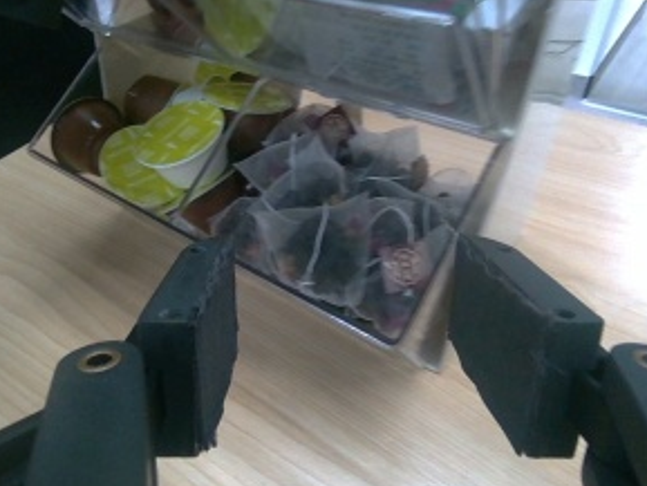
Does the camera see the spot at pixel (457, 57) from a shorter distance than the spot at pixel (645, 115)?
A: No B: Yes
B
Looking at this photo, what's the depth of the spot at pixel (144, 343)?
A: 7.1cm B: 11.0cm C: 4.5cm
A
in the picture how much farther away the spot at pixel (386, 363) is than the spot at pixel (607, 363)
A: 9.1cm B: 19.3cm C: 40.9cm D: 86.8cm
B
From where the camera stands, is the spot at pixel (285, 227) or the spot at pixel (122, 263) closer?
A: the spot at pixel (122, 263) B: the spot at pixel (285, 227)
B
